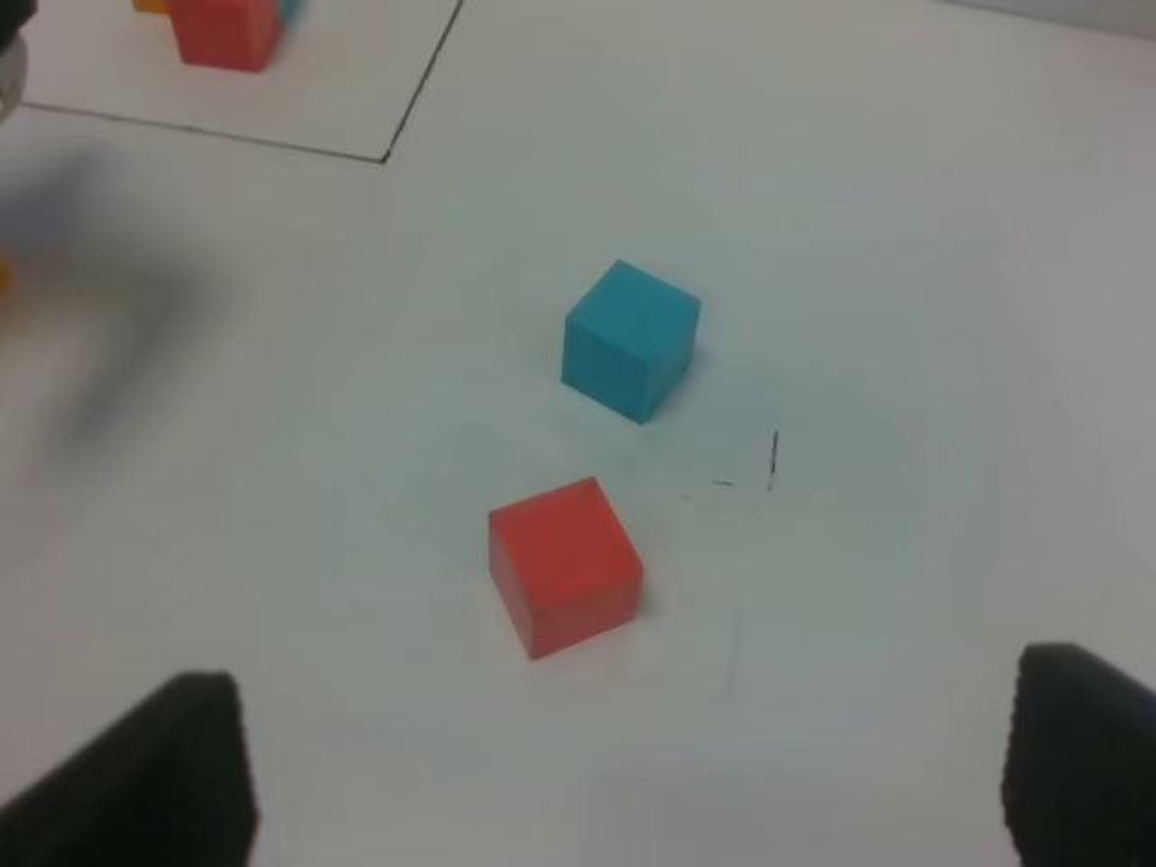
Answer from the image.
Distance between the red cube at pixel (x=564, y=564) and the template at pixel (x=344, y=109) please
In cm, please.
29.9 centimeters

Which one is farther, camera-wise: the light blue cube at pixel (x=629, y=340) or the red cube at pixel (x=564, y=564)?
The light blue cube

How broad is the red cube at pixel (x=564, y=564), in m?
0.050 meters

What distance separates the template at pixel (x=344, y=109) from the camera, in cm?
54.4 centimeters

